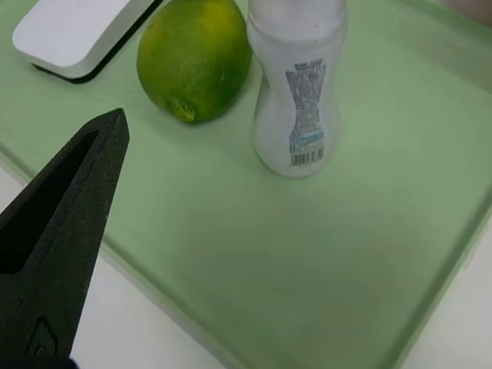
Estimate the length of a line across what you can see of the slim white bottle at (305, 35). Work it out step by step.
Physical span ≈ 3.9 cm
Edge pixels: (248, 35), (344, 35)
Apparent span = 344 − 248 = 96 px
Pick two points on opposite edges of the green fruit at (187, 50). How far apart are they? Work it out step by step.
Physical span ≈ 6.3 cm
Edge pixels: (145, 29), (245, 79)
Apparent span = √((245 − 145)² + (79 − 29)²) = 112 px
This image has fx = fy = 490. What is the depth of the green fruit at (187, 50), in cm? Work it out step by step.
Depth = focal length × physical span ÷ apparent span = 490 × 6.3 ÷ 112 = 27.6 cm
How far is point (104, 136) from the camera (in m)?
0.105
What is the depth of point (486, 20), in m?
0.351
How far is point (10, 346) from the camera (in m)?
0.065
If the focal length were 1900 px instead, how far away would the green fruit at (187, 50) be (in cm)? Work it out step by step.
Depth = focal length × physical span ÷ apparent span = 1900 × 6.3 ÷ 112 = 106.9 cm
